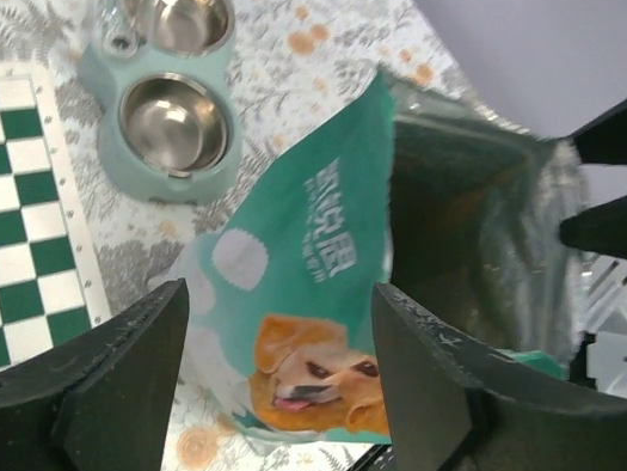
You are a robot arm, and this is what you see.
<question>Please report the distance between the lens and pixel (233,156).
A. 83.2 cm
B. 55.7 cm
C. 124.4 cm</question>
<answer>B. 55.7 cm</answer>
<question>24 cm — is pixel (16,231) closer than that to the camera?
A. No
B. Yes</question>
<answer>A. No</answer>
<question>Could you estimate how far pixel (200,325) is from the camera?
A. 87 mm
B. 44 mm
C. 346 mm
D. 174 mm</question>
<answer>C. 346 mm</answer>
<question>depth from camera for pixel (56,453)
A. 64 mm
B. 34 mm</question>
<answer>A. 64 mm</answer>
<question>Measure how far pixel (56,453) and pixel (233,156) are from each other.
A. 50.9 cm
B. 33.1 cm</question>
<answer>A. 50.9 cm</answer>
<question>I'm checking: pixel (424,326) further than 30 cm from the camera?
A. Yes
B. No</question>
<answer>B. No</answer>
